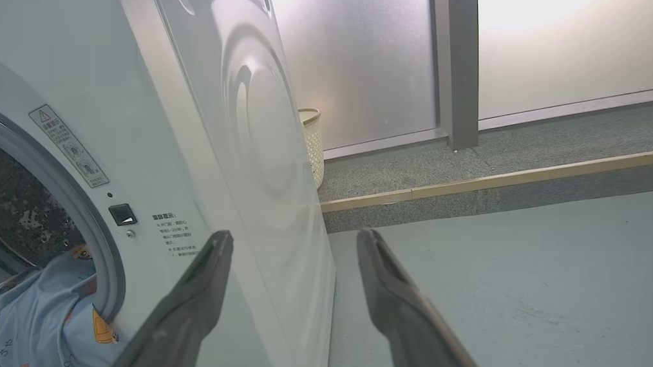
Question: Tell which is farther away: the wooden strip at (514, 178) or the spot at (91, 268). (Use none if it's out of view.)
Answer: The wooden strip at (514, 178)

